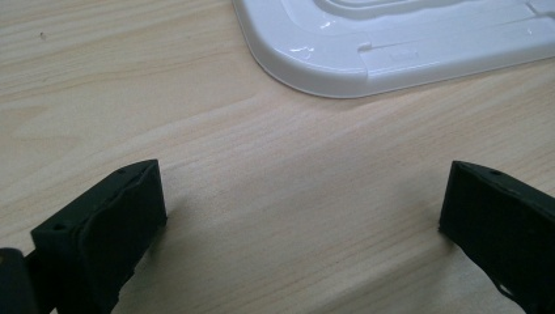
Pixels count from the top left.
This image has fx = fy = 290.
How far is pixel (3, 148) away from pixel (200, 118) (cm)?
7.7 cm
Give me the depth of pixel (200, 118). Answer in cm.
11.6 cm
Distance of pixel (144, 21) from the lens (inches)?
5.6 in
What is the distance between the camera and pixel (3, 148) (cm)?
11.0 cm
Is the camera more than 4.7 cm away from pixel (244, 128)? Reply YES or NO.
YES
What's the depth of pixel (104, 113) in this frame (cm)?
11.8 cm
